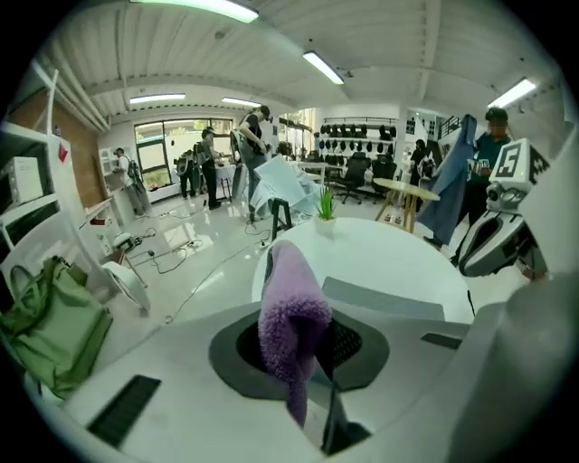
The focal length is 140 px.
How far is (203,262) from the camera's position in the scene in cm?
123.5

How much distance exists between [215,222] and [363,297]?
2261mm

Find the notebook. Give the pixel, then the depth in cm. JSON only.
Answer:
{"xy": [388, 297], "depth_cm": 18.0}

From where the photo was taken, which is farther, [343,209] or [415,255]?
[343,209]

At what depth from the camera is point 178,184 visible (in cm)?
363.1

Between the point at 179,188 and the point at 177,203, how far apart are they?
117.5cm

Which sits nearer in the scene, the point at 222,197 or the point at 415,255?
the point at 415,255

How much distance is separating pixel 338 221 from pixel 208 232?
6.034ft

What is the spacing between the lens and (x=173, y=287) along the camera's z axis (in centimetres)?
93.0

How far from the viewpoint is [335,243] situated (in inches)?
13.28

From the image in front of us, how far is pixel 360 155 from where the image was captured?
8.791 feet

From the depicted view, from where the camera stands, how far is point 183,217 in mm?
2188

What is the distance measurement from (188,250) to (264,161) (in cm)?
141.0

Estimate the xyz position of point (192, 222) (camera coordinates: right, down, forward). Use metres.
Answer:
(-1.669, -0.128, 2.000)

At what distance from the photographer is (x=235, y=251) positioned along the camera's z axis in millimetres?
1405

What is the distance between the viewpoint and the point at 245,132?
126.2 cm

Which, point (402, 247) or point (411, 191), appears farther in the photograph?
point (411, 191)

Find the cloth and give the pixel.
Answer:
(292, 325)

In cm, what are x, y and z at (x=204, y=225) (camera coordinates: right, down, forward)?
(-136.2, -7.7, 191.3)
